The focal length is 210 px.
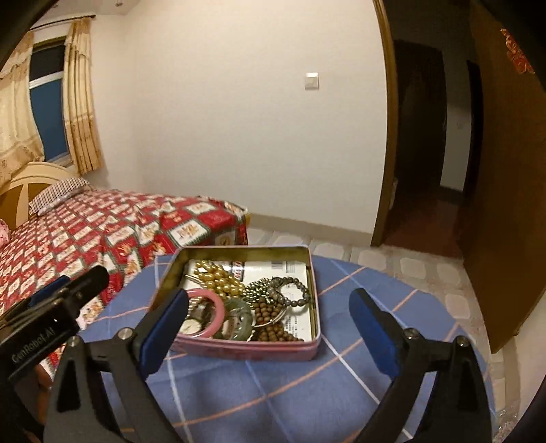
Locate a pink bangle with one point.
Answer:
[218,315]

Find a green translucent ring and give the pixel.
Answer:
[244, 315]

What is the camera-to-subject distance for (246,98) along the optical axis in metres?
1.159

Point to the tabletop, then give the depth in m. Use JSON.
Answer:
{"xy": [273, 402], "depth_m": 0.156}

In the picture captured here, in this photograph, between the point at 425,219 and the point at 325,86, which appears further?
the point at 425,219

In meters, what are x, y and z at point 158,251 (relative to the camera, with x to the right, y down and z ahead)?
(-0.228, 0.041, 0.397)

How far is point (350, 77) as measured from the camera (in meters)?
0.849

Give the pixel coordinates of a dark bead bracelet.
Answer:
(297, 293)

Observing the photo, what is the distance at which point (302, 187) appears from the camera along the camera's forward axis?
134.2cm

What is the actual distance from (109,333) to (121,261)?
0.181m

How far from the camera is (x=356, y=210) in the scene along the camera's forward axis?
1.262 meters

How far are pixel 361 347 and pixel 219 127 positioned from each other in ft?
4.982

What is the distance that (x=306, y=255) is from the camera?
0.295 meters

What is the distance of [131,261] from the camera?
35.6 cm

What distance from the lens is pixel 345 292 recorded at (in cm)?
26.7

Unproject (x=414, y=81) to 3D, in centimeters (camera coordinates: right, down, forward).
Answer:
(180.8, -184.6, 155.0)

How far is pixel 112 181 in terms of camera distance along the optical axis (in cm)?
177.1

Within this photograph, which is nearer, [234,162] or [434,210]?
[234,162]

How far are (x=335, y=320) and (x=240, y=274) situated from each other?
0.502 ft

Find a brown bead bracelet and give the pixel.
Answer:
[270, 312]

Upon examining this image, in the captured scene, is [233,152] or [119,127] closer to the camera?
[233,152]

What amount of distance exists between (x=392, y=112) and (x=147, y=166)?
2202 mm
